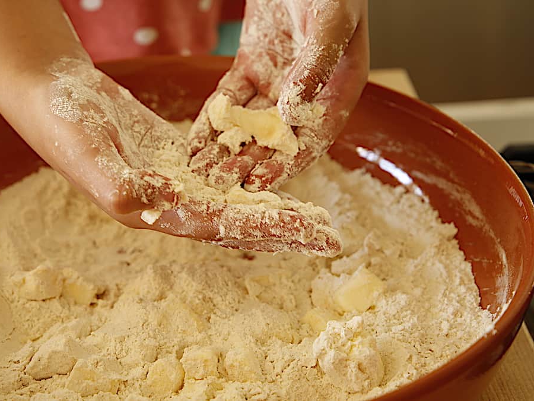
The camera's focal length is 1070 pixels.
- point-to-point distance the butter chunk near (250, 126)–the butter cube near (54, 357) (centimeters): 17.0
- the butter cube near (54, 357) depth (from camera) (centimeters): 52.4
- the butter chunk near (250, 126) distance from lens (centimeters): 59.3
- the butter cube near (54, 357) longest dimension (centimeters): 3.0
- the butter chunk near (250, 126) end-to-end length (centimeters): 5.4
